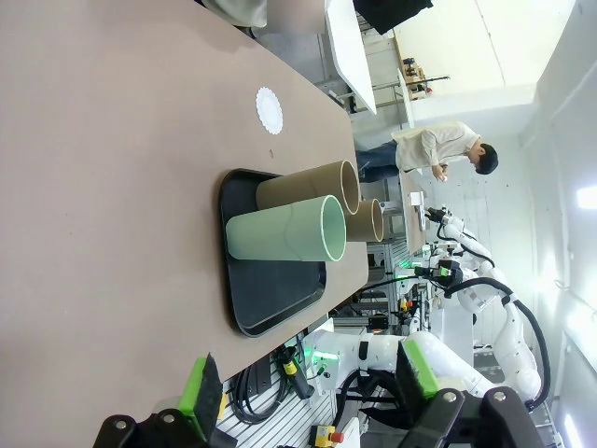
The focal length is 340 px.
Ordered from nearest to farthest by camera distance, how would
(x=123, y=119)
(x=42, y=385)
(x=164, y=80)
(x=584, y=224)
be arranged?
(x=42, y=385) < (x=123, y=119) < (x=164, y=80) < (x=584, y=224)

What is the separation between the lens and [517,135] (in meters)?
4.219

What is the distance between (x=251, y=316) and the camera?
51.8cm

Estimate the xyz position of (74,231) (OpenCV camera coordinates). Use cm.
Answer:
(-21.7, 0.4, 27.6)

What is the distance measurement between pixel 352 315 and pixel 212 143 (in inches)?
101.21

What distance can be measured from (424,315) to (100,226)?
9.707ft

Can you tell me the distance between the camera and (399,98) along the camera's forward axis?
3849 mm

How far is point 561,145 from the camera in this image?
108.19 inches

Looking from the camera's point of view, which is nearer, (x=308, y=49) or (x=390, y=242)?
(x=308, y=49)

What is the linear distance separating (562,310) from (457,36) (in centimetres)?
400.4

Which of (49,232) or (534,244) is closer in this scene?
(49,232)

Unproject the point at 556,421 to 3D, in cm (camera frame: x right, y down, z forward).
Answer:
(251.1, 189.7, 217.6)

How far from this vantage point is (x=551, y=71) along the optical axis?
2.529 meters

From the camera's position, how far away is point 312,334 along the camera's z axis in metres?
1.036

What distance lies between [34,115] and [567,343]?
3.966 metres

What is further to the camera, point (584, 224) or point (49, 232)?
point (584, 224)

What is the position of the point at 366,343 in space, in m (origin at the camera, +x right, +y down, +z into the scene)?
(0.200, 0.346, 0.955)

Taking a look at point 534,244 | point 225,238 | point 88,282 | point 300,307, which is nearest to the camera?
point 88,282

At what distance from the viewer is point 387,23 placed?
11.303ft

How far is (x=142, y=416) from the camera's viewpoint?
1.022ft

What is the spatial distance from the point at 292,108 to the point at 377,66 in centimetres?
399.8

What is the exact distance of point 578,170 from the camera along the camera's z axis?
236.7 centimetres

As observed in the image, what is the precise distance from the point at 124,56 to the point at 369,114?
4.087 meters
